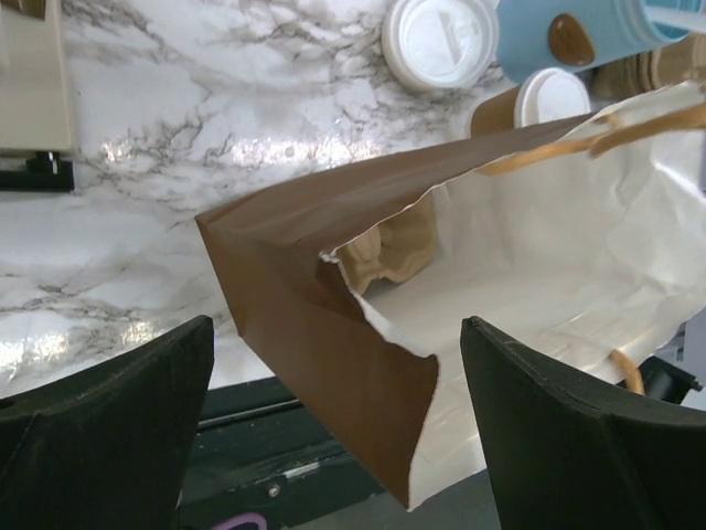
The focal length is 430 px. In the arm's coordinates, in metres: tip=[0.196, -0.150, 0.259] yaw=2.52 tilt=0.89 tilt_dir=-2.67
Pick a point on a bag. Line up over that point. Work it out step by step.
Bag: pixel (571, 220)
Where the gripper would land: (334, 323)
Gap right in the image ≈ 0.194 m
Gap up in the image ≈ 0.035 m
Image right, in the arm's axes = (cos(yaw), sin(yaw)) = (cos(2.52), sin(2.52)) = (-0.813, 0.582)
Image up, in the arm's axes = (-sin(yaw), cos(yaw)) = (-0.582, -0.813)
Move = gap right * image right + gap up * image up = 0.194 * (-0.813, 0.582) + 0.035 * (-0.582, -0.813) = (-0.178, 0.084) m
Goal = tip + move = (0.196, -0.150) + (-0.178, 0.084) = (0.018, -0.066) m
Distance to move = sqrt((-0.178)^2 + 0.084^2) = 0.197 m
Lined up before the move (within 0.02 m)? 0.197 >= 0.02, so no
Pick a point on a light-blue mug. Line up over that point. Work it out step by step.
Light-blue mug: pixel (619, 30)
Where the gripper would land: (334, 323)
Gap right in the image ≈ 0.330 m
Gap up in the image ≈ 0.199 m
Image right, in the arm's axes = (cos(yaw), sin(yaw)) = (cos(2.52), sin(2.52)) = (-0.813, 0.582)
Image up, in the arm's axes = (-sin(yaw), cos(yaw)) = (-0.582, -0.813)
Move = gap right * image right + gap up * image up = 0.330 * (-0.813, 0.582) + 0.199 * (-0.582, -0.813) = (-0.384, 0.030) m
Goal = tip + move = (0.196, -0.150) + (-0.384, 0.030) = (-0.188, -0.120) m
Distance to move = sqrt((-0.384)^2 + 0.030^2) = 0.385 m
Lined up before the move (within 0.02 m)? 0.385 >= 0.02, so no
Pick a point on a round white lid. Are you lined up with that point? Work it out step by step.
Round white lid: pixel (439, 43)
Where the gripper would land: (334, 323)
Gap right in the image ≈ 0.210 m
Gap up in the image ≈ 0.200 m
Image right, in the arm's axes = (cos(yaw), sin(yaw)) = (cos(2.52), sin(2.52)) = (-0.813, 0.582)
Image up, in the arm's axes = (-sin(yaw), cos(yaw)) = (-0.582, -0.813)
Move = gap right * image right + gap up * image up = 0.210 * (-0.813, 0.582) + 0.200 * (-0.582, -0.813) = (-0.287, -0.040) m
Goal = tip + move = (0.196, -0.150) + (-0.287, -0.040) = (-0.091, -0.190) m
Distance to move = sqrt((-0.287)^2 + (-0.040)^2) = 0.290 m
Lined up (within 0.02 m)? 0.290 >= 0.02, so no
